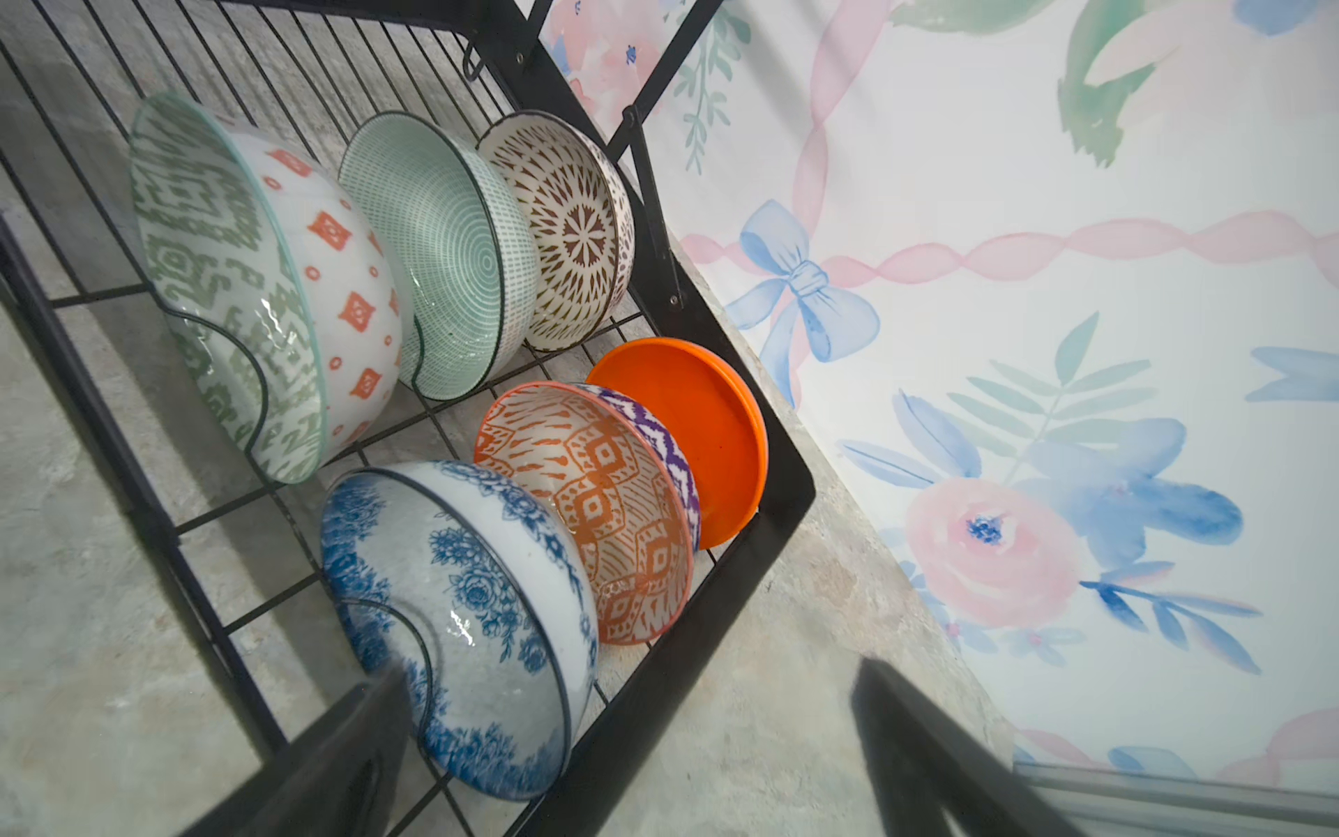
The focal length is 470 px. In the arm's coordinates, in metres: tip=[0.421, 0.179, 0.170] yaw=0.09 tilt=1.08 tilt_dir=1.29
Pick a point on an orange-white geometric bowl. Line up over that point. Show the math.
Orange-white geometric bowl: at (602, 514)
Going straight down, the gripper lands at: (438, 689)
Gap right in the picture: about 0.067 m
Gap up in the picture: about 0.077 m
Picture right, in the arm's axes = (cos(yaw), sin(yaw)) = (cos(0.09), sin(0.09)) = (0.996, 0.090)
Picture up, in the arm's axes = (-sin(yaw), cos(yaw)) = (-0.090, 0.996)
Move = gap right * picture right + gap up * picture up = 0.067 * (0.996, 0.090) + 0.077 * (-0.090, 0.996) = (0.060, 0.083) m
Target = tip + move = (0.421, 0.179) + (0.060, 0.083) = (0.481, 0.262) m
Length of the move = sqrt(0.060^2 + 0.083^2) = 0.102 m
Lined up before moving (within 0.02 m)? 0.102 >= 0.02, so no
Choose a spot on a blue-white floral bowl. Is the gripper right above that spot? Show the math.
Blue-white floral bowl: at (463, 624)
Going straight down, the gripper lands at: (438, 689)
Gap right in the picture: about 0.005 m
Gap up in the picture: about 0.024 m
Picture right, in the arm's axes = (cos(yaw), sin(yaw)) = (cos(0.09), sin(0.09)) = (0.996, 0.090)
Picture up, in the arm's axes = (-sin(yaw), cos(yaw)) = (-0.090, 0.996)
Move = gap right * picture right + gap up * picture up = 0.005 * (0.996, 0.090) + 0.024 * (-0.090, 0.996) = (0.003, 0.024) m
Target = tip + move = (0.421, 0.179) + (0.003, 0.024) = (0.424, 0.203) m
Length of the move = sqrt(0.003^2 + 0.024^2) = 0.024 m
Lined up (within 0.02 m)? 0.024 >= 0.02, so no
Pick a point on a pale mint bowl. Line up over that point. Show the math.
Pale mint bowl: at (441, 253)
Going straight down, the gripper lands at: (438, 689)
Gap right in the picture: about -0.039 m
Gap up in the picture: about 0.192 m
Picture right, in the arm's axes = (cos(yaw), sin(yaw)) = (cos(0.09), sin(0.09)) = (0.996, 0.090)
Picture up, in the arm's axes = (-sin(yaw), cos(yaw)) = (-0.090, 0.996)
Move = gap right * picture right + gap up * picture up = -0.039 * (0.996, 0.090) + 0.192 * (-0.090, 0.996) = (-0.056, 0.188) m
Target = tip + move = (0.421, 0.179) + (-0.056, 0.188) = (0.365, 0.367) m
Length of the move = sqrt((-0.056)^2 + 0.188^2) = 0.196 m
Lined up before moving (within 0.02 m)? 0.196 >= 0.02, so no
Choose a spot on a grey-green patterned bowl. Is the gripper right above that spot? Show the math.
Grey-green patterned bowl: at (246, 291)
Going straight down, the gripper lands at: (438, 689)
Gap right in the picture: about -0.108 m
Gap up in the picture: about 0.141 m
Picture right, in the arm's axes = (cos(yaw), sin(yaw)) = (cos(0.09), sin(0.09)) = (0.996, 0.090)
Picture up, in the arm's axes = (-sin(yaw), cos(yaw)) = (-0.090, 0.996)
Move = gap right * picture right + gap up * picture up = -0.108 * (0.996, 0.090) + 0.141 * (-0.090, 0.996) = (-0.120, 0.131) m
Target = tip + move = (0.421, 0.179) + (-0.120, 0.131) = (0.301, 0.310) m
Length of the move = sqrt((-0.120)^2 + 0.131^2) = 0.178 m
Lined up (within 0.02 m)? 0.178 >= 0.02, so no
